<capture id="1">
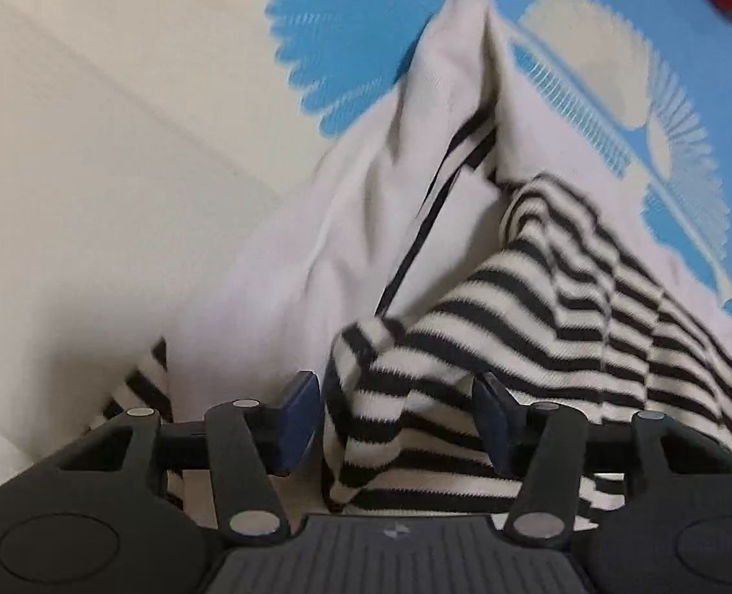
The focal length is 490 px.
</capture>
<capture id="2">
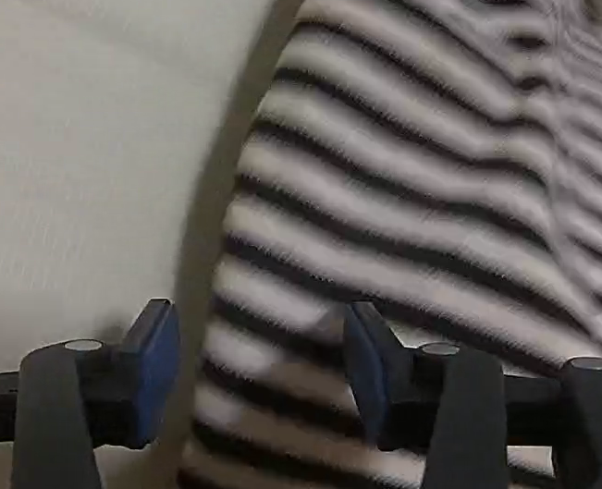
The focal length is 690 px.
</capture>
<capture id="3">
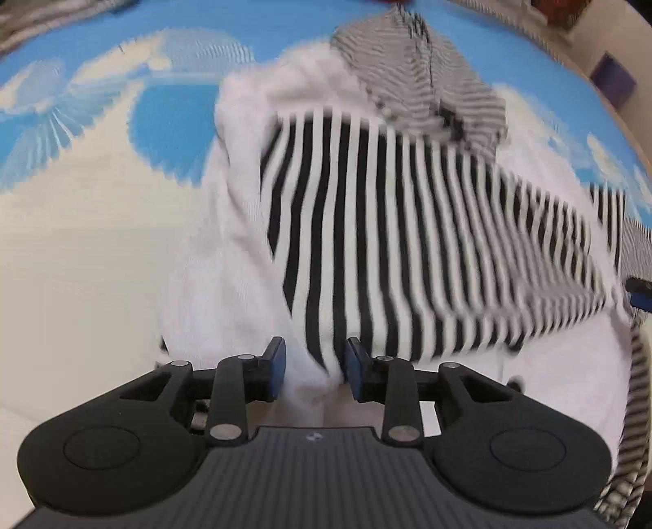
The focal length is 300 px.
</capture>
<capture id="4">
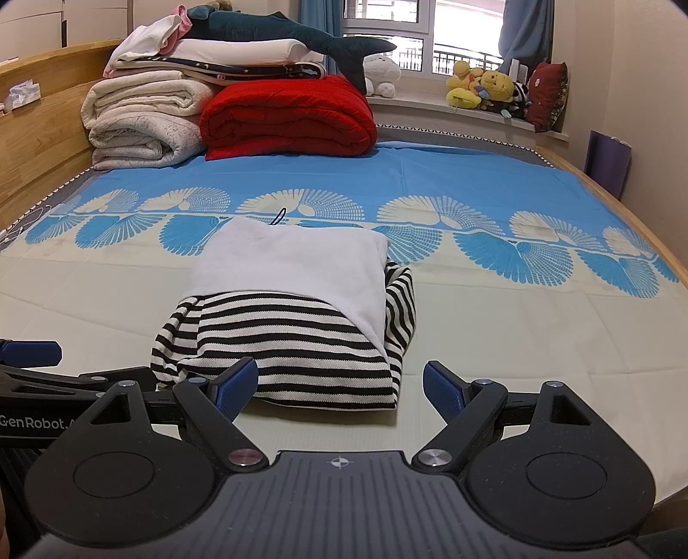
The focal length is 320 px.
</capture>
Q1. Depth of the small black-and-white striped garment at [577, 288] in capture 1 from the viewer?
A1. about 20.3 centimeters

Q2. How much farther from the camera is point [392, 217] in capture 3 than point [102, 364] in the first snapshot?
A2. 5.5 centimeters

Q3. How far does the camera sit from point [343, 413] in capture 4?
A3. about 29.9 centimeters

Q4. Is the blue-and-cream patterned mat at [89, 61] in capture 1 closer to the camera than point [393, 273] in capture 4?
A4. yes

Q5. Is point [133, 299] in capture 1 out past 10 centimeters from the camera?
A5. yes

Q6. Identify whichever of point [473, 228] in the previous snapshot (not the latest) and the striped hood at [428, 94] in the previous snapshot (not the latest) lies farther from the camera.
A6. the striped hood at [428, 94] in the previous snapshot (not the latest)

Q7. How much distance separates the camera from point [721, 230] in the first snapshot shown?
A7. about 33.1 centimeters

